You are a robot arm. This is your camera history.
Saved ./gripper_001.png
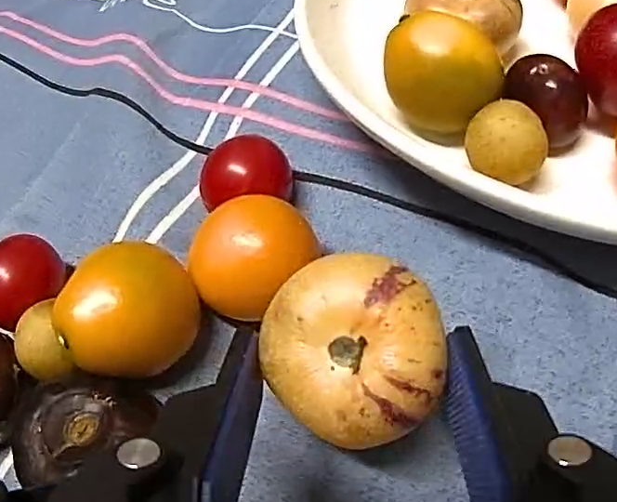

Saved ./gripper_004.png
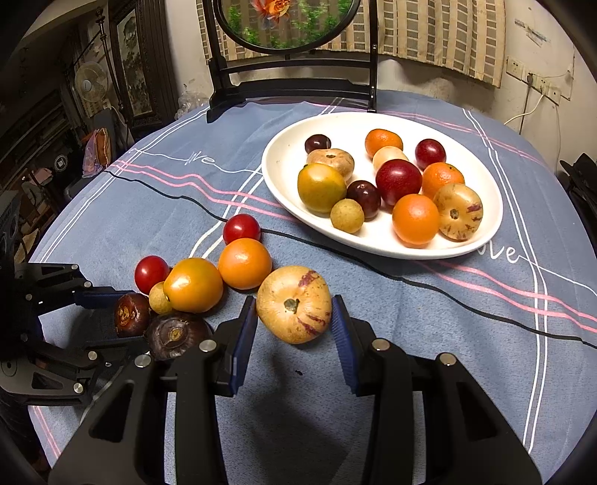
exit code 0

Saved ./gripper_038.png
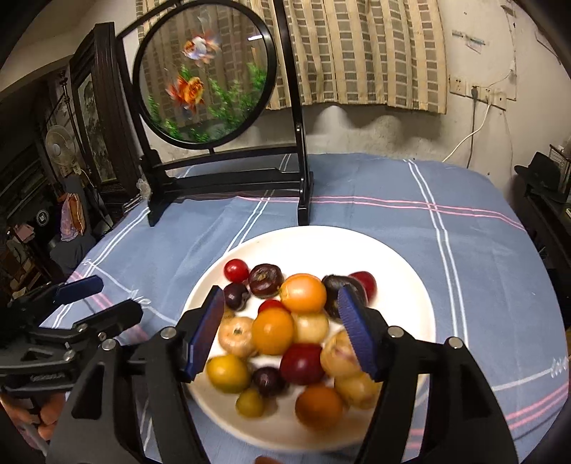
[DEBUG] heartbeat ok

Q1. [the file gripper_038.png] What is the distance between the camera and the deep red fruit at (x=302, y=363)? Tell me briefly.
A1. Estimated at 14.6 centimetres.

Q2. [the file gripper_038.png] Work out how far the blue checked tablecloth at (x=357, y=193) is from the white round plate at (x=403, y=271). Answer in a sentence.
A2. I'd say 19.7 centimetres.

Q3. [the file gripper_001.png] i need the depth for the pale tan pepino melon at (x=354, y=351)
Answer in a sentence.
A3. It's about 11.0 centimetres away.

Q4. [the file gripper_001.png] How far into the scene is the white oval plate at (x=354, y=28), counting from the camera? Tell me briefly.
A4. Close to 22.5 centimetres.

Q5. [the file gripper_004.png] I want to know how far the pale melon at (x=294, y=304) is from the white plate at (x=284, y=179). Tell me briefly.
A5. Approximately 14.3 centimetres.

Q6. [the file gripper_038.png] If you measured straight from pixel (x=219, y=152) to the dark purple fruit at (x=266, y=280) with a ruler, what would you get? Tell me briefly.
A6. Close to 27.3 centimetres.

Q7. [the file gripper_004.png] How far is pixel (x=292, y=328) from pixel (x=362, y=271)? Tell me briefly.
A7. 7.6 centimetres

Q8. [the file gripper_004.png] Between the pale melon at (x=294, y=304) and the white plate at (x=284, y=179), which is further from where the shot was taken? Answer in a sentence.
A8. The white plate is deeper.

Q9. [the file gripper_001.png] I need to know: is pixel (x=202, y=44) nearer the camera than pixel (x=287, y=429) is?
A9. no

